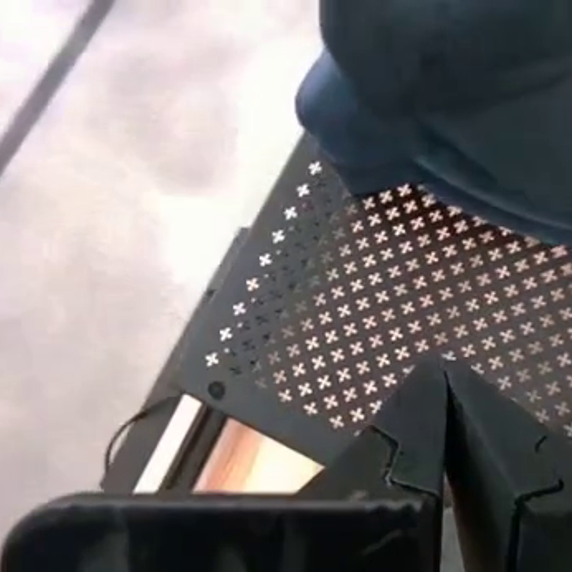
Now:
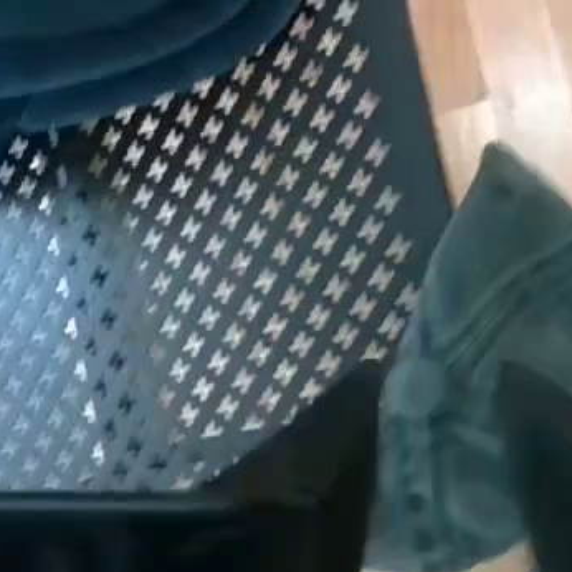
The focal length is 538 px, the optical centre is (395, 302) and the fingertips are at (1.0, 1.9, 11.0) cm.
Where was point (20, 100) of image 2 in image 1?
[435, 178]
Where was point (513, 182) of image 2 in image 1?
out of view
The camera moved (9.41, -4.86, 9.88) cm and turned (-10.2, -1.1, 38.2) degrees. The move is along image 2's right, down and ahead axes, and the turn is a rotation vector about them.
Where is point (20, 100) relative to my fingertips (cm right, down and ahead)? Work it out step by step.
Match in image 1: (435, 178)
Lens distortion: small
Without the rotation = (435, 178) rotated by (10.2, 1.1, -38.2) degrees = (325, 77)
Disparity in x = 325 - 20 = 305 px
Pixels from centre = 325 - 395 = -70 px
Depth = (focal length * move right - pixels from centre * move ahead) / disparity = (538 * 9.41 - (-70) * 9.88) / 305 = (5062.58 - (-691.6)) / 305 = 5754.18 / 305 = 18.9 cm
Right of the camera ≈ -13.4 cm
Down from the camera ≈ -7.2 cm
From the fingertips = (right, down, depth) - fingertips = (-13.4, -7.2, 18.9) - (1.0, 1.9, 11.0) = (-14.4, -9.1, 7.9) cm
Is that point where the fingertips would close? no
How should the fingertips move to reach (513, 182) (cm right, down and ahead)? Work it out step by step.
Match in image 1: out of view, so can't triangulate
Depth ≈ 18.2 cm
Right of the camera = (x - centre x) * depth / focal length = (513 - 395) * 18.2 / 538 = 4.0 cm
Down from the camera = (y - centre y) * depth / focal length = (182 - 302) * 18.2 / 538 = -4.1 cm
From the fingertips = (right, down, depth) - fingertips = (4.0, -4.1, 18.2) - (1.0, 1.9, 11.0) = (3.0, -6.0, 7.2) cm
Is that point where the fingertips would close? no
